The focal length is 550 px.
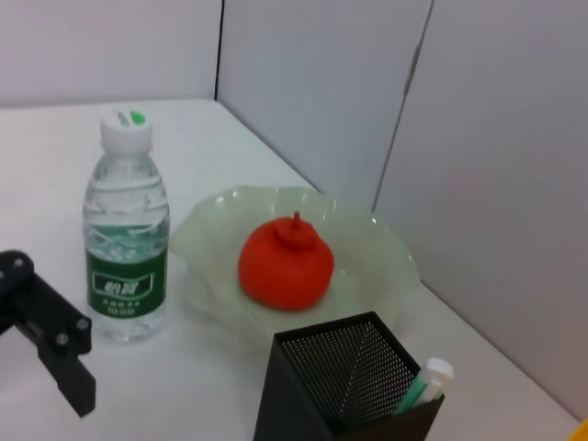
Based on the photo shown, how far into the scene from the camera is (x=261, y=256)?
484 millimetres

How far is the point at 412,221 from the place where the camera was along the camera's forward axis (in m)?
0.570

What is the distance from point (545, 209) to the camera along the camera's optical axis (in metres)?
0.445

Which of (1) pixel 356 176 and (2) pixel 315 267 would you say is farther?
(1) pixel 356 176

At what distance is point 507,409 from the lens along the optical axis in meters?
0.450

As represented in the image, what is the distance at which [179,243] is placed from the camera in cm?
47.1

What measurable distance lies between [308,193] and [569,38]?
274 millimetres

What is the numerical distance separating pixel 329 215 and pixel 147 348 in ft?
0.734

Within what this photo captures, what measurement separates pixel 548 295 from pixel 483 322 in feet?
0.250

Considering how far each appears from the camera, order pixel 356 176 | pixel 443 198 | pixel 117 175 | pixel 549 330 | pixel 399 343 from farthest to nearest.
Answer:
pixel 356 176
pixel 443 198
pixel 549 330
pixel 117 175
pixel 399 343

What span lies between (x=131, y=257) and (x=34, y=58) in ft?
1.556

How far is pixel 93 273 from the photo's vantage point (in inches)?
15.90

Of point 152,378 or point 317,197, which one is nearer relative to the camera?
point 152,378

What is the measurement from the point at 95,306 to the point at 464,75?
1.177 ft

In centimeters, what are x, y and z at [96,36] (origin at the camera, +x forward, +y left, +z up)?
(75.8, 27.5, 25.1)

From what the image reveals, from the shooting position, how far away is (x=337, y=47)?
0.621 m

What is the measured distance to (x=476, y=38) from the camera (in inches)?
18.50

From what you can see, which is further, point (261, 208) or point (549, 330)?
point (261, 208)

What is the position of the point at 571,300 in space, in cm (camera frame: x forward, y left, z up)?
(44.1, -21.3, -6.2)

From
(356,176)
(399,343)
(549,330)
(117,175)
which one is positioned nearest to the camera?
(399,343)

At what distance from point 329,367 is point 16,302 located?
187mm

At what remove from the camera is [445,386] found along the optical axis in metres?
0.292

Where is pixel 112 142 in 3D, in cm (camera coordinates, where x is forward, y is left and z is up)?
(35.9, 12.0, 5.1)
